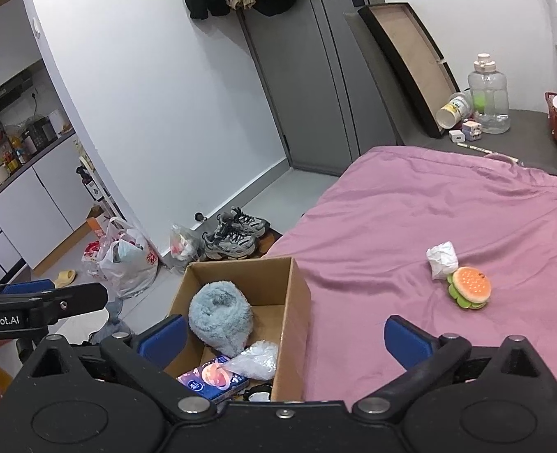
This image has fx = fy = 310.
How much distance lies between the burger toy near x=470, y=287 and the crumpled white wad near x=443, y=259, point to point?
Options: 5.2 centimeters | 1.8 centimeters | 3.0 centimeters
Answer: 5.2 centimeters
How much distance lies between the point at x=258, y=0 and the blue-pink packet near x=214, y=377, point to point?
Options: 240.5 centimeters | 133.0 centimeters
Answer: 133.0 centimeters
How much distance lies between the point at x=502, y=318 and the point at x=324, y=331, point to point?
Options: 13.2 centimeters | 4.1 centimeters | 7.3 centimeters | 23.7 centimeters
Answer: 23.7 centimeters
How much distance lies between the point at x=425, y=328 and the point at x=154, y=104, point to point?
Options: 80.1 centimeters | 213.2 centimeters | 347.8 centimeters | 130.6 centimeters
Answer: 130.6 centimeters
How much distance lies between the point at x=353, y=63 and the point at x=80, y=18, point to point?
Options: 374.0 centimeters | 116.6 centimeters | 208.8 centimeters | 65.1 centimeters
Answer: 116.6 centimeters
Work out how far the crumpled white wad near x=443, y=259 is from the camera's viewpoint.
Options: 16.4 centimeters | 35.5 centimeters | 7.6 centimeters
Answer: 35.5 centimeters
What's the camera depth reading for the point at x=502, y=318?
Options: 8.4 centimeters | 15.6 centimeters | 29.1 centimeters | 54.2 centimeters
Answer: 29.1 centimeters
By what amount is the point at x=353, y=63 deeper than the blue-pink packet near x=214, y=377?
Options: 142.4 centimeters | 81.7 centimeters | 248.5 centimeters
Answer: 81.7 centimeters
